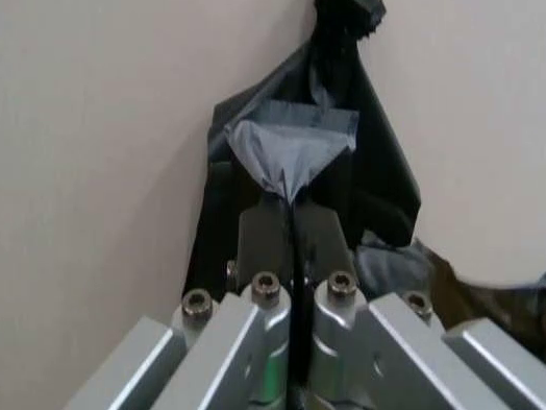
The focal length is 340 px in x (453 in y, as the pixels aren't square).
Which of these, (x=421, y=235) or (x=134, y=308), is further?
(x=421, y=235)

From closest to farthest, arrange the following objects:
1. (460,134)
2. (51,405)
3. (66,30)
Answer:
(66,30) → (51,405) → (460,134)

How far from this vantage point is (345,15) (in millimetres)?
361

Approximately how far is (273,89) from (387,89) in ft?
0.585

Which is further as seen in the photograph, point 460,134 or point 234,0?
point 460,134

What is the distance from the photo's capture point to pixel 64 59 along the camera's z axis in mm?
320

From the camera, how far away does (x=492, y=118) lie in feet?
1.722

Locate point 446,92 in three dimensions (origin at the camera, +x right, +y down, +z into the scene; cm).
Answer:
(24.2, -11.8, 48.5)

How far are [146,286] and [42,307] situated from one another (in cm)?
11.6

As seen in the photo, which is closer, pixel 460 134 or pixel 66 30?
pixel 66 30

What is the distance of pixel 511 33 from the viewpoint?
0.497 metres

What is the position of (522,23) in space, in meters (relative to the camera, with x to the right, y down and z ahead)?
(0.354, -0.194, 0.499)

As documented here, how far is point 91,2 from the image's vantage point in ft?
1.037

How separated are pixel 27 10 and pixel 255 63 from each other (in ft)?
0.749

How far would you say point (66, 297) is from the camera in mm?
378

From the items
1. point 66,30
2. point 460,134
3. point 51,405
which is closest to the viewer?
point 66,30

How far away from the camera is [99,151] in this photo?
1.155 feet

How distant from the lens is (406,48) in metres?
0.447

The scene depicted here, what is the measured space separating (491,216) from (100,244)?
23.31 inches

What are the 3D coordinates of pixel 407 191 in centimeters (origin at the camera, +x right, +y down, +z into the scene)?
(16.3, -1.2, 42.1)

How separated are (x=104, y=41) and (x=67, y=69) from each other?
0.043 meters

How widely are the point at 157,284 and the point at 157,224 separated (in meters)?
0.059

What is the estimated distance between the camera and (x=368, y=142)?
0.412m
